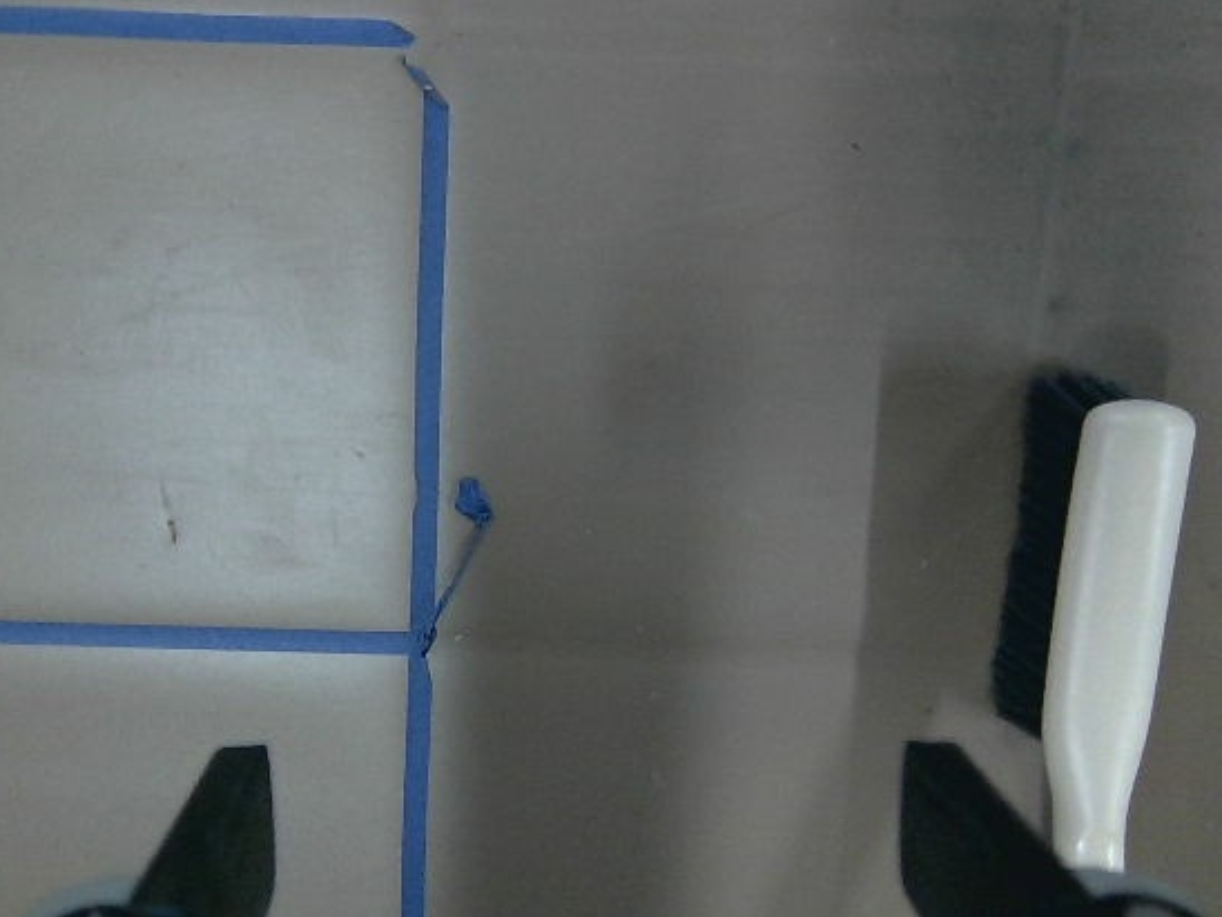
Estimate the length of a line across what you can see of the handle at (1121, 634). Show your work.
Real size ≈ 4.0 cm
Edges: (1053, 624), (1161, 641)
Size in pixels = sqrt((1161 - 1053)^2 + (641 - 624)^2) = 109 px
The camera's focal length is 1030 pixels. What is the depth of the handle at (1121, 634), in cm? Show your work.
Distance from the camera = focal length * real size / size in pixels = 1030 * 4.0 / 109 = 37.8 cm
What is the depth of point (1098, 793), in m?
0.382
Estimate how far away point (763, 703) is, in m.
0.428
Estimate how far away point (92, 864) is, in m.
0.436
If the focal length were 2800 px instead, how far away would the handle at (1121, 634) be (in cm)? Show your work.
Distance from the camera = focal length * real size / size in pixels = 2800 * 4.0 / 109 = 102.8 cm
